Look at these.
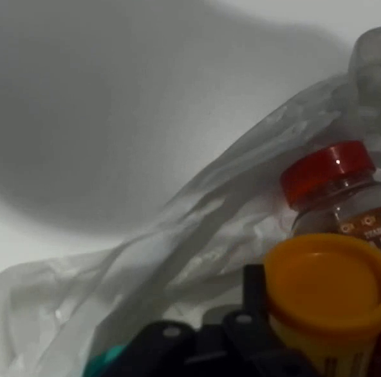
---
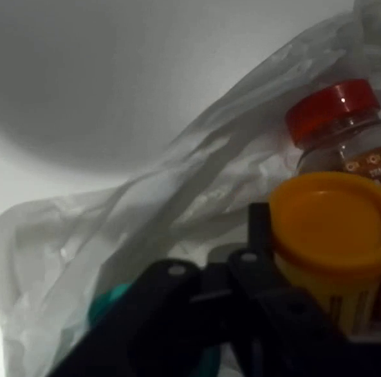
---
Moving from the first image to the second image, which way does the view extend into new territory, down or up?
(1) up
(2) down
(2)
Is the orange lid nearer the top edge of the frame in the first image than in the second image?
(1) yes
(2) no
(2)
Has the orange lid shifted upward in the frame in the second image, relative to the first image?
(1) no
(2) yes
(2)
